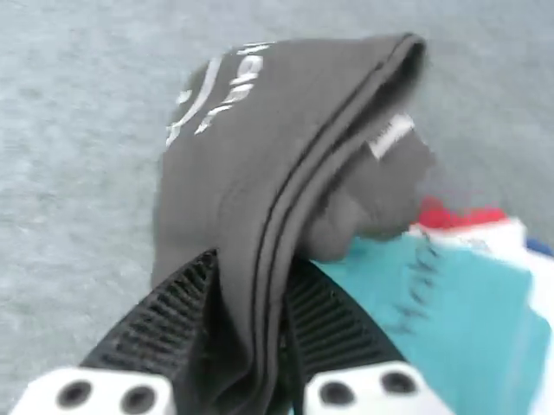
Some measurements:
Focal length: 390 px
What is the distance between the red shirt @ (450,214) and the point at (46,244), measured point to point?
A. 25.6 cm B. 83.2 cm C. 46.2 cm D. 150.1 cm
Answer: A
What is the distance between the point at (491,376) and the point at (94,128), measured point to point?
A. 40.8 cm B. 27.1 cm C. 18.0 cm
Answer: B
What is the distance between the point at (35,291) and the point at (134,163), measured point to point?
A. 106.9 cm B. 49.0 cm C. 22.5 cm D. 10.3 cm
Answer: D
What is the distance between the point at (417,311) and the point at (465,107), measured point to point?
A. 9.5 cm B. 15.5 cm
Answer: B
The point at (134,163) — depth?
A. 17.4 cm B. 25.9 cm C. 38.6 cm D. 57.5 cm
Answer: B
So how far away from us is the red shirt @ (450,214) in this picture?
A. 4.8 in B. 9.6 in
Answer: B
